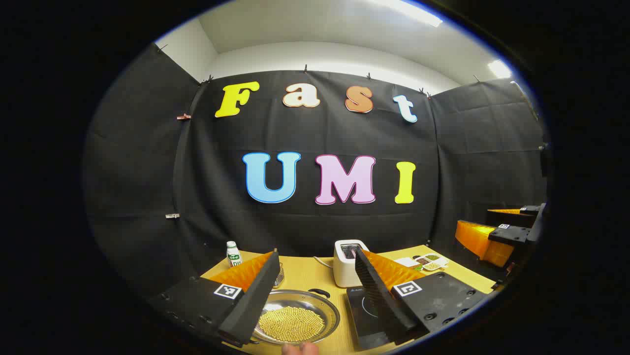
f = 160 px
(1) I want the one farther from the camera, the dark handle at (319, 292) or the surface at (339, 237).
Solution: The surface at (339, 237)
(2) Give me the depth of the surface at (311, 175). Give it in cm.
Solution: 90.4 centimetres
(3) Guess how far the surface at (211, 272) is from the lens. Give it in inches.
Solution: 18.8 inches
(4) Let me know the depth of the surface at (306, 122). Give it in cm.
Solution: 91.5 centimetres
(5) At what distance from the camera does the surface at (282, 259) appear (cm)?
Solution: 73.9 centimetres
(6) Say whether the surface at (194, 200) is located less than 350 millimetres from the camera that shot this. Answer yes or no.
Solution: No
